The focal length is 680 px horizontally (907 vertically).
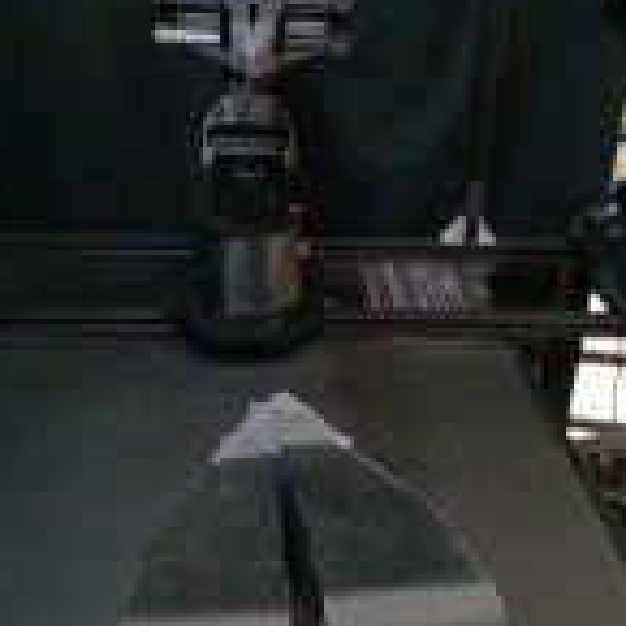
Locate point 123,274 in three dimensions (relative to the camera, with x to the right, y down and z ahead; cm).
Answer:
(-25.2, -3.9, 88.0)

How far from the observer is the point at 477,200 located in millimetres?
975

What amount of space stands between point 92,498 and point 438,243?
578 mm

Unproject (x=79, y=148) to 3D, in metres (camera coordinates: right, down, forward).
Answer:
(-0.324, -0.171, 0.917)

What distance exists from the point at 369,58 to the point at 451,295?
0.847 feet

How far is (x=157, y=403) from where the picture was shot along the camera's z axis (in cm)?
68.2

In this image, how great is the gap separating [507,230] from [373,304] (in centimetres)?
26.6

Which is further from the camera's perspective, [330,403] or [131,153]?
[131,153]

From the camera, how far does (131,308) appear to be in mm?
801

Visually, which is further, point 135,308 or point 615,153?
point 615,153

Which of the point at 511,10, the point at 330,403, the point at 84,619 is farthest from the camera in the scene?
the point at 511,10

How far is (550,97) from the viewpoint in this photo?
94.5 centimetres

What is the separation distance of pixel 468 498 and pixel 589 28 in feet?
1.805

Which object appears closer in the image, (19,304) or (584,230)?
(19,304)

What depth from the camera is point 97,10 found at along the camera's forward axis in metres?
0.861

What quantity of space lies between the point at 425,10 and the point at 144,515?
606 mm

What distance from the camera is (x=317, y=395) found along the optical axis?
71.4 cm

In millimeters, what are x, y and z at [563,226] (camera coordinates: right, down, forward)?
(360, -93, 1011)

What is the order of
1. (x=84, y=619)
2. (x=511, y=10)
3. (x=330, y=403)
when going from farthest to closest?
(x=511, y=10) > (x=330, y=403) > (x=84, y=619)

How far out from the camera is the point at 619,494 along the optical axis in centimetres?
91.0

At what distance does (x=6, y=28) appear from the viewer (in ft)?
2.808

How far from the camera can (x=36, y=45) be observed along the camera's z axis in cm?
86.7

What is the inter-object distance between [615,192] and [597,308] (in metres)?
0.121
